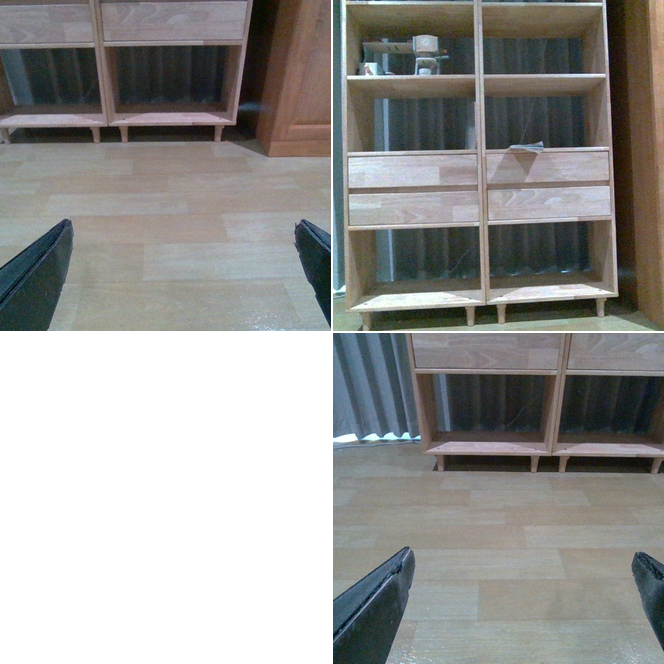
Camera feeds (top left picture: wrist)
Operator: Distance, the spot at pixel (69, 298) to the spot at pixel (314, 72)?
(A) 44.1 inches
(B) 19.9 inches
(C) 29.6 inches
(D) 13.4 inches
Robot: (A) 44.1 inches
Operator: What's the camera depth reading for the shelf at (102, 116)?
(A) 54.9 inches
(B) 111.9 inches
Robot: (A) 54.9 inches
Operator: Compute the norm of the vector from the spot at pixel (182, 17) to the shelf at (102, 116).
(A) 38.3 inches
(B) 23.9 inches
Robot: (B) 23.9 inches
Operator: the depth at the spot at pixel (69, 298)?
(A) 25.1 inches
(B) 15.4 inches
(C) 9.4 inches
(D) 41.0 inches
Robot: (A) 25.1 inches
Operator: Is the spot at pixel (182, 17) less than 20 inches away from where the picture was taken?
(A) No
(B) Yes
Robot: (A) No
